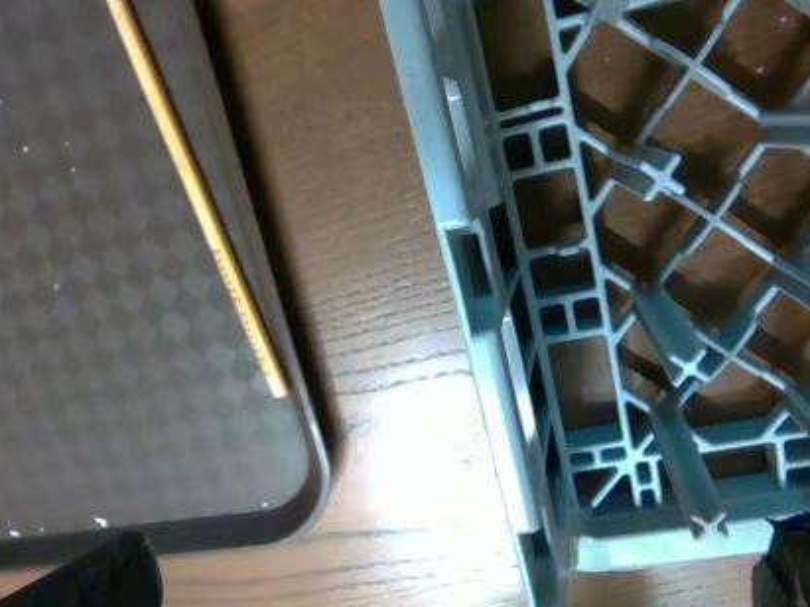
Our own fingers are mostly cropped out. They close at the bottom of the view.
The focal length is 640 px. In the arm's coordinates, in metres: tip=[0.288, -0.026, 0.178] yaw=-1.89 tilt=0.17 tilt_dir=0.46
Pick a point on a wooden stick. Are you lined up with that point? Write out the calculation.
Wooden stick: pixel (241, 296)
Where the gripper would land: (488, 381)
Offset right in the picture ≈ -0.118 m
Offset up in the picture ≈ -0.001 m
Picture right, in the arm's axes = (cos(yaw), sin(yaw)) = (cos(-1.89), sin(-1.89)) = (-0.314, -0.949)
Picture up, in the arm's axes = (-sin(yaw), cos(yaw)) = (0.949, -0.314)
Move = offset right × picture right + offset up × picture up = -0.118 × (-0.314, -0.949) + (-0.001) × (0.949, -0.314) = (0.036, 0.112) m
New position = tip + move = (0.288, -0.026) + (0.036, 0.112) = (0.324, 0.086) m
Length of the move = √(0.036² + 0.112²) = 0.118 m
Lined up (within 0.02 m)? 0.118 ≥ 0.02, so no
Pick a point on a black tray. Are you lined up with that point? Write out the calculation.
Black tray: pixel (52, 412)
Where the gripper would land: (488, 381)
Offset right in the picture ≈ -0.229 m
Offset up in the picture ≈ -0.066 m
Picture right, in the arm's axes = (cos(yaw), sin(yaw)) = (cos(-1.89), sin(-1.89)) = (-0.314, -0.949)
Picture up, in the arm's axes = (-sin(yaw), cos(yaw)) = (0.949, -0.314)
Move = offset right × picture right + offset up × picture up = -0.229 × (-0.314, -0.949) + (-0.066) × (0.949, -0.314) = (0.009, 0.238) m
New position = tip + move = (0.288, -0.026) + (0.009, 0.238) = (0.297, 0.212) m
Length of the move = √(0.009² + 0.238²) = 0.238 m
Lined up (within 0.02 m)? 0.238 ≥ 0.02, so no
